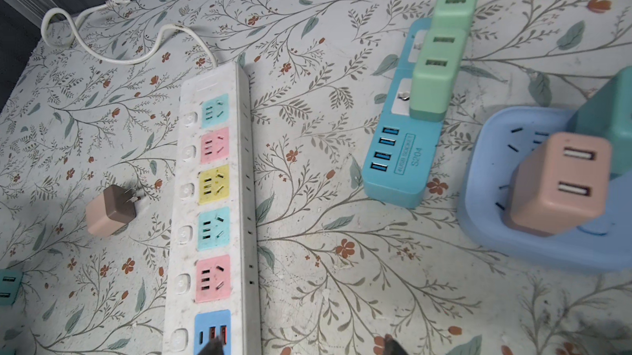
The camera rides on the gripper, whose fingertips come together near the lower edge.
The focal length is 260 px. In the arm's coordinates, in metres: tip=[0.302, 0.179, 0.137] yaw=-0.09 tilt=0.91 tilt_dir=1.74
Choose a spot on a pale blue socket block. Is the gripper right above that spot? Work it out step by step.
Pale blue socket block: pixel (551, 250)
Going straight down, the gripper lands at: (350, 335)
Error right in the picture ~ 0.129 m
Error up in the picture ~ 0.046 m
Picture right, in the arm's axes = (cos(yaw), sin(yaw)) = (cos(-0.09), sin(-0.09)) = (0.996, -0.090)
Picture up, in the arm's axes = (-sin(yaw), cos(yaw)) = (0.090, 0.996)
Move = error right * picture right + error up * picture up = 0.129 * (0.996, -0.090) + 0.046 * (0.090, 0.996) = (0.133, 0.034) m
New position = tip + move = (0.302, 0.179) + (0.133, 0.034) = (0.435, 0.213) m
Distance to move = sqrt(0.133**2 + 0.034**2) = 0.137 m
Lined up (within 0.02 m)? 0.137 >= 0.02, so no
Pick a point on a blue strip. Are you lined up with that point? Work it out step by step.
Blue strip: pixel (403, 164)
Going straight down, the gripper lands at: (350, 335)
Error right in the picture ~ 0.055 m
Error up in the picture ~ 0.114 m
Picture right, in the arm's axes = (cos(yaw), sin(yaw)) = (cos(-0.09), sin(-0.09)) = (0.996, -0.090)
Picture up, in the arm's axes = (-sin(yaw), cos(yaw)) = (0.090, 0.996)
Move = error right * picture right + error up * picture up = 0.055 * (0.996, -0.090) + 0.114 * (0.090, 0.996) = (0.065, 0.109) m
New position = tip + move = (0.302, 0.179) + (0.065, 0.109) = (0.367, 0.288) m
Distance to move = sqrt(0.065**2 + 0.109**2) = 0.127 m
Lined up (within 0.02 m)? 0.127 >= 0.02, so no
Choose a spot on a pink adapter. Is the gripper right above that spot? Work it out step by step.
Pink adapter: pixel (559, 182)
Going straight down, the gripper lands at: (350, 335)
Error right in the picture ~ 0.119 m
Error up in the picture ~ 0.068 m
Picture right, in the arm's axes = (cos(yaw), sin(yaw)) = (cos(-0.09), sin(-0.09)) = (0.996, -0.090)
Picture up, in the arm's axes = (-sin(yaw), cos(yaw)) = (0.090, 0.996)
Move = error right * picture right + error up * picture up = 0.119 * (0.996, -0.090) + 0.068 * (0.090, 0.996) = (0.125, 0.057) m
New position = tip + move = (0.302, 0.179) + (0.125, 0.057) = (0.427, 0.236) m
Distance to move = sqrt(0.125**2 + 0.057**2) = 0.137 m
Lined up (within 0.02 m)? 0.137 >= 0.02, so no
